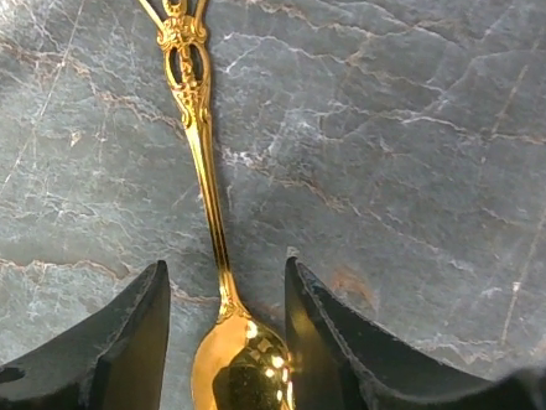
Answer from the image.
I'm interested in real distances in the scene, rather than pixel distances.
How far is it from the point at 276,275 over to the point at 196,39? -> 74 millimetres
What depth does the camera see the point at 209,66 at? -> 147 millimetres
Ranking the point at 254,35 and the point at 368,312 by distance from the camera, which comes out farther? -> the point at 368,312
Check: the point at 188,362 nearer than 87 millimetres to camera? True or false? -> false
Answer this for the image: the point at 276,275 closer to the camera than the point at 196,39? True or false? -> false
